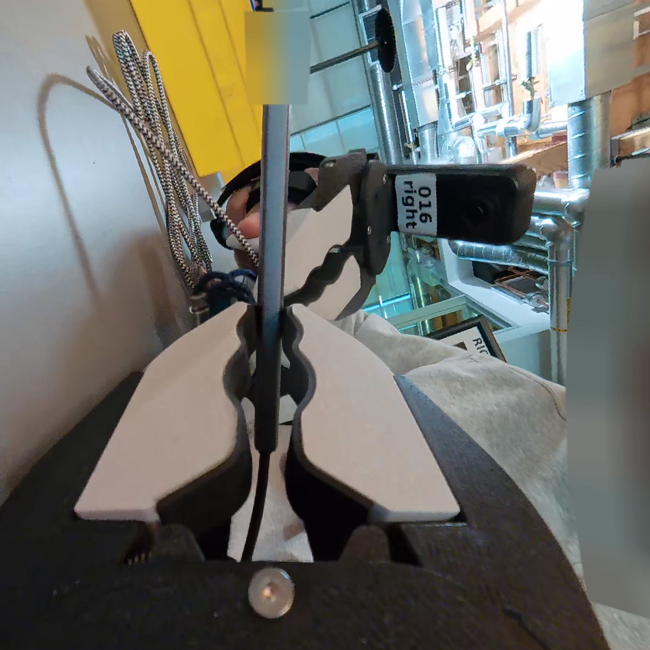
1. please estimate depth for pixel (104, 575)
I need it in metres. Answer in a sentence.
The depth at pixel (104, 575) is 0.047 m.
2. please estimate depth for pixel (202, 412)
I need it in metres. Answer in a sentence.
The depth at pixel (202, 412) is 0.079 m.
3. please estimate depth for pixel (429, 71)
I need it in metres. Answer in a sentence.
The depth at pixel (429, 71) is 4.887 m.
